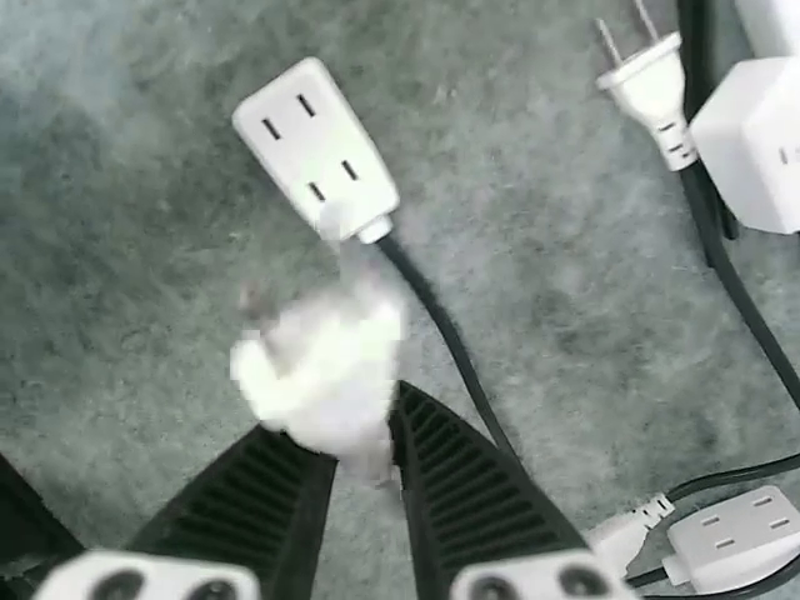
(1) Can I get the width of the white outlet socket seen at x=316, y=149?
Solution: about 1.2 in
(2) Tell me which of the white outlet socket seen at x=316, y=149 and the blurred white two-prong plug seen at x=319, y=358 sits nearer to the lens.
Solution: the blurred white two-prong plug
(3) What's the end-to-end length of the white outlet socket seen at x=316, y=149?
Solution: about 2.2 in
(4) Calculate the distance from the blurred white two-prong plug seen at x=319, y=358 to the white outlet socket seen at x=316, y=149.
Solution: about 3.1 in
